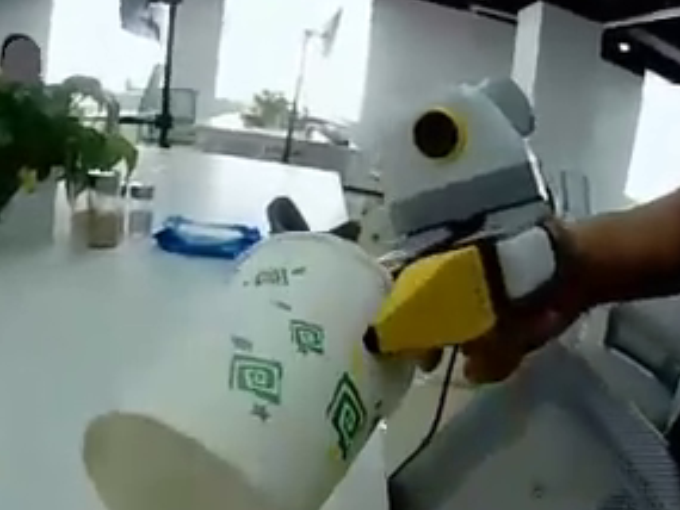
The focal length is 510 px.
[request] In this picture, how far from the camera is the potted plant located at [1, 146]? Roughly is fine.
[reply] Around 58 cm
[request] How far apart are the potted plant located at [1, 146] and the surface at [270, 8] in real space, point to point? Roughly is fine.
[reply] Around 537 cm
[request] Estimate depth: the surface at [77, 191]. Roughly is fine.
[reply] Around 75 cm
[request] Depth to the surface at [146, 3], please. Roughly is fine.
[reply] Around 197 cm
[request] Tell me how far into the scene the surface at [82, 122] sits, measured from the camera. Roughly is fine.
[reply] Around 70 cm
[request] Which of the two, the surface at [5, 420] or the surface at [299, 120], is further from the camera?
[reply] The surface at [299, 120]
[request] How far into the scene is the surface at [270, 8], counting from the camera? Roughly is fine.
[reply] Around 524 cm
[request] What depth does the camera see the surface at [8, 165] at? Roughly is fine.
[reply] Around 62 cm
